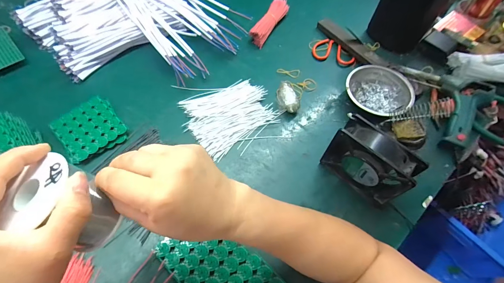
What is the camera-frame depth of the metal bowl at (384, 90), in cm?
51.8
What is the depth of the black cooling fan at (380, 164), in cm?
39.4
